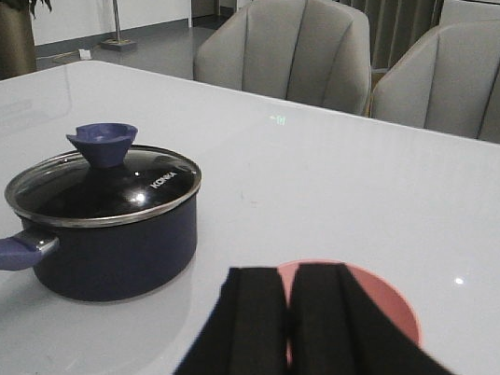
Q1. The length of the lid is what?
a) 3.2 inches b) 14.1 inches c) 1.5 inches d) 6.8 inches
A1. d

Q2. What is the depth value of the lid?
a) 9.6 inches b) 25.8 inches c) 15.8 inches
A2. c

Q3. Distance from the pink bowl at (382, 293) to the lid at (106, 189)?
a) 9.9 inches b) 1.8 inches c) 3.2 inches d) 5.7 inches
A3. a

